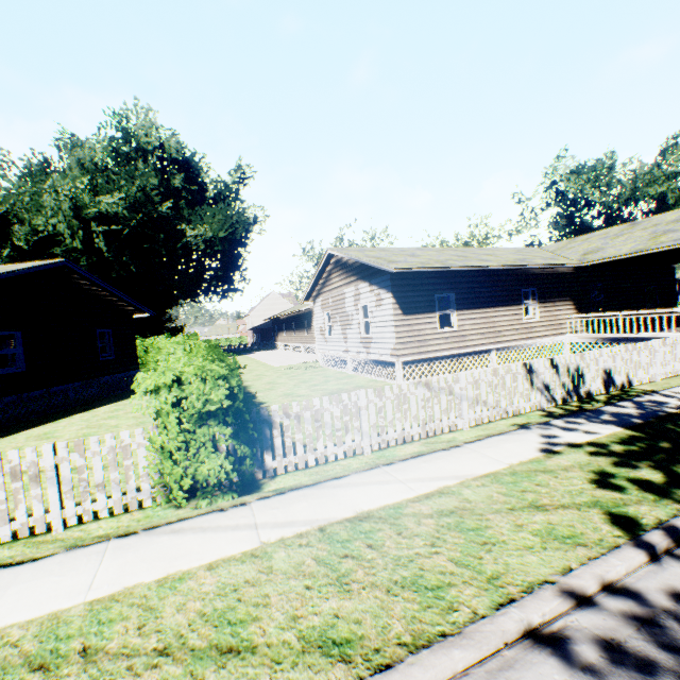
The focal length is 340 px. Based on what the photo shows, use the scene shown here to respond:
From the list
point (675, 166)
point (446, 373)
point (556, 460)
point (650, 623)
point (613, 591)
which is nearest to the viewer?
point (650, 623)

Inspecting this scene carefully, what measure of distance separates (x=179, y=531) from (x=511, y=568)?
13.1ft

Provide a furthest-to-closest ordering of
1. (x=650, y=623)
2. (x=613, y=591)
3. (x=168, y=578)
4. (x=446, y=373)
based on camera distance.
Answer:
(x=446, y=373) → (x=168, y=578) → (x=613, y=591) → (x=650, y=623)

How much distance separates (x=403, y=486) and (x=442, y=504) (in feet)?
2.42

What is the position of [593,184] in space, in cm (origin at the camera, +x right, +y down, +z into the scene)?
(5543, -3405, 7438)

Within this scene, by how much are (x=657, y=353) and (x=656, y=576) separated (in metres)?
10.1

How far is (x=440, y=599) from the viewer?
9.90ft

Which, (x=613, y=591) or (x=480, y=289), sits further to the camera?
(x=480, y=289)

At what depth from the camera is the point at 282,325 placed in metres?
44.5

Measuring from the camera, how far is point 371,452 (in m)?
6.90

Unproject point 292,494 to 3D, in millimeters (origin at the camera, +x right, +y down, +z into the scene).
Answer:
(-725, 2371, 5215)

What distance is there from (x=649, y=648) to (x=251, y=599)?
3231mm

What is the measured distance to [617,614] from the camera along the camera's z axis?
2846mm

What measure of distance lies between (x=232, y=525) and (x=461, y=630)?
9.89 feet

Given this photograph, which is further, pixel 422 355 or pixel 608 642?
pixel 422 355

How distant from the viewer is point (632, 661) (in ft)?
8.09

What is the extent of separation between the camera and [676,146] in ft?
211

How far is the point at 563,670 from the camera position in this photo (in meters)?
2.45

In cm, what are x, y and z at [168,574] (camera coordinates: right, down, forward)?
(-186, 254, 368)

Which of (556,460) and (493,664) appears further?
(556,460)

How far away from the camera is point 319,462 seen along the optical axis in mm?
6383

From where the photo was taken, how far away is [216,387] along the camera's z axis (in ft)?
16.8

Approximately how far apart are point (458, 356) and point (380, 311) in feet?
13.1
